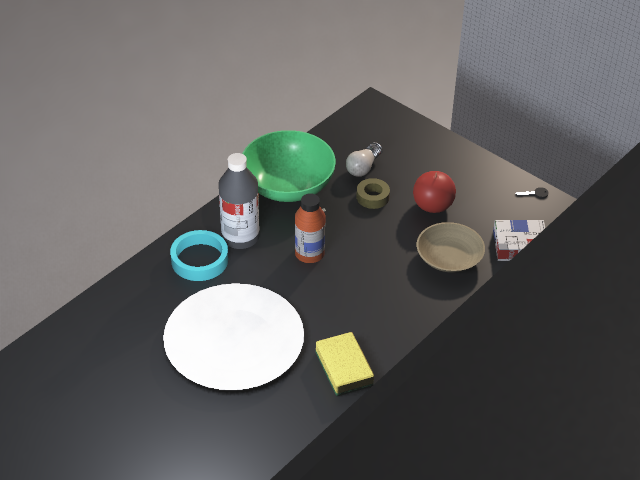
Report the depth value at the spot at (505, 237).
Approx. 2.09 meters.
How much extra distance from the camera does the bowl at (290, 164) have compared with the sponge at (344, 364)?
Approx. 0.35 meters.
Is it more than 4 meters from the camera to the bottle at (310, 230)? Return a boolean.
False
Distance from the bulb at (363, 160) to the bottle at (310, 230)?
Approx. 0.23 meters.
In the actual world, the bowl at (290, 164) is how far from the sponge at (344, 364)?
Approx. 0.48 meters.
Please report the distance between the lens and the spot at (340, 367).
Approx. 1.89 meters.
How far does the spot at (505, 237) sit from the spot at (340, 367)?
Approx. 0.39 meters.
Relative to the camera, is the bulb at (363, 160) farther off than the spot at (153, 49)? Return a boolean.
False
